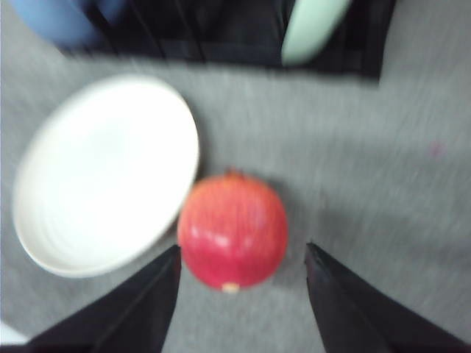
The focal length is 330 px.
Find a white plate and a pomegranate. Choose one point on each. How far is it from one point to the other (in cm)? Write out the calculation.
White plate: at (102, 172), depth ≈ 34.2 cm
Pomegranate: at (232, 232), depth ≈ 20.1 cm
Offset in the image plane ≈ 14.2 cm
Depth offset = 34.2 - 20.1 = 14.1 cm
Distance = sqrt(offset in the image plane^2 + depth offset^2) = sqrt(14.2^2 + 14.1^2) = 20.0 cm
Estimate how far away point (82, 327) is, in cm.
7.3
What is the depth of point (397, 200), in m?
0.24
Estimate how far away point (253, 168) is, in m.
0.29
